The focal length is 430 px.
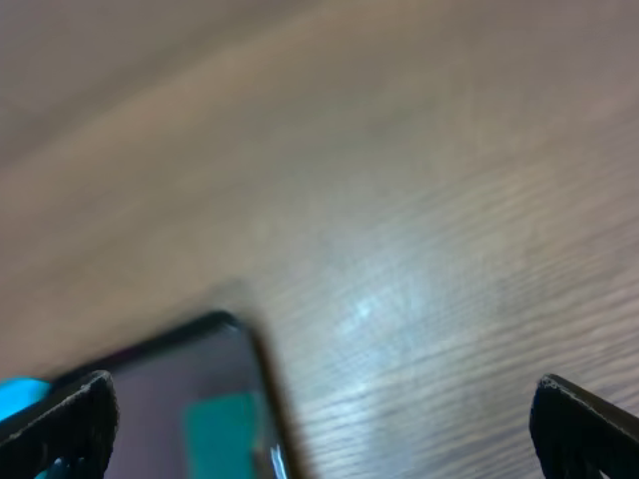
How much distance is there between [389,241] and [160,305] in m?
0.203

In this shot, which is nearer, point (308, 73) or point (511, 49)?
point (511, 49)

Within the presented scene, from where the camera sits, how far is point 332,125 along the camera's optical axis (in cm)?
38.0

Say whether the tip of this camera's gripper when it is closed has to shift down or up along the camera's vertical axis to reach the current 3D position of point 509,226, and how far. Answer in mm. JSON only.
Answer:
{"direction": "up", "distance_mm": 44}

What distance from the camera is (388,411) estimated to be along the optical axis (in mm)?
314

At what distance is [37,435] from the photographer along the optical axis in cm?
7.0

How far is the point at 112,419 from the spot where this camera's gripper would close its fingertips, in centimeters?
4.7

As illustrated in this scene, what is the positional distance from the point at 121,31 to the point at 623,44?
448 millimetres

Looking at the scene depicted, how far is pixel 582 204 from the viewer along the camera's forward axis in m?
0.319

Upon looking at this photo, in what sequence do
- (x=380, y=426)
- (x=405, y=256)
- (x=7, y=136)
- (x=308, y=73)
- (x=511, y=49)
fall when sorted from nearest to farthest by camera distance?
(x=380, y=426)
(x=405, y=256)
(x=511, y=49)
(x=308, y=73)
(x=7, y=136)

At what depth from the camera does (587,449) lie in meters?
0.076

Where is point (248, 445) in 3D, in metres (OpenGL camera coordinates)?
(-0.049, -0.142, -0.298)

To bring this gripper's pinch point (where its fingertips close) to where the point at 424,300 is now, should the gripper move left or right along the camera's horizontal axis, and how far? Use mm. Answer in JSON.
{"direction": "right", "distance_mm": 79}

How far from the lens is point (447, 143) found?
1.160ft

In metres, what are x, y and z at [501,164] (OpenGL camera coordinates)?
(0.144, 0.060, -0.339)

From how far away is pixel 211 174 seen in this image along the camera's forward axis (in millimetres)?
395

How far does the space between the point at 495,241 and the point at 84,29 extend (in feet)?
1.358

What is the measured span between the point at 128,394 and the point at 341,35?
0.368 metres

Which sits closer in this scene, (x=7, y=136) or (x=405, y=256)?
(x=405, y=256)

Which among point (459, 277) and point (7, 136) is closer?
point (459, 277)

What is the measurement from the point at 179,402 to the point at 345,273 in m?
0.169

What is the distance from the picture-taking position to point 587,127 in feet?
1.089

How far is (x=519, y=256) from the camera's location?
12.59 inches

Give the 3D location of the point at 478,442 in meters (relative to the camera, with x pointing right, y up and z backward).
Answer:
(0.110, -0.140, -0.296)

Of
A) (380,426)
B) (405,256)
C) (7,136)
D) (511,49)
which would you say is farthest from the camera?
(7,136)

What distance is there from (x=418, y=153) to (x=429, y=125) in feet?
0.087

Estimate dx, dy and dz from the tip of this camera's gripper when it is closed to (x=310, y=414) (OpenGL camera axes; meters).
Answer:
(-0.007, -0.097, -0.230)
